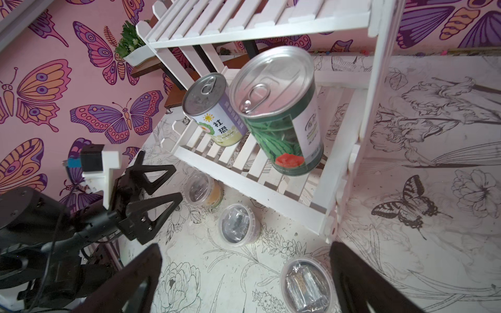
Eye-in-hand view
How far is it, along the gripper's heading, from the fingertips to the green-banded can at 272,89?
4 inches forward.
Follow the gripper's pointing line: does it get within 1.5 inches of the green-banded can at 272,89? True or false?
false
